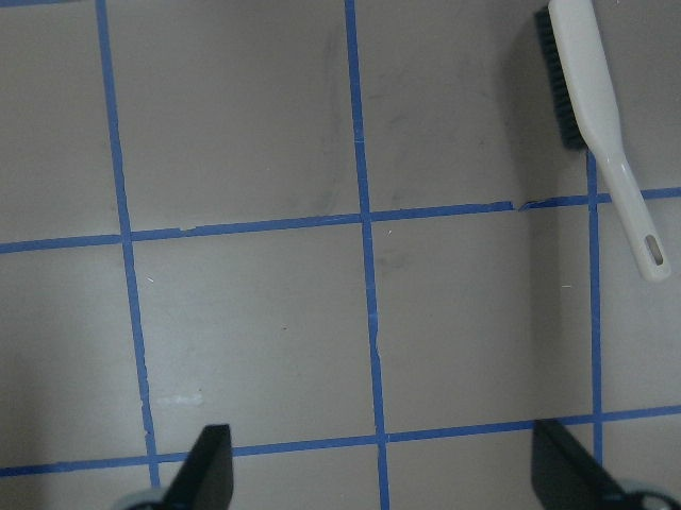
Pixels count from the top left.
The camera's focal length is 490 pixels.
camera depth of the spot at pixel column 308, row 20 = 48.2 centimeters
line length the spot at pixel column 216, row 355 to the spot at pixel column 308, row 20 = 35.1 centimeters
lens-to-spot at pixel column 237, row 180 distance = 49.6 centimeters
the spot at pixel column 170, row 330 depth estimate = 51.0 centimeters
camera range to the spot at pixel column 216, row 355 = 51.4 centimeters
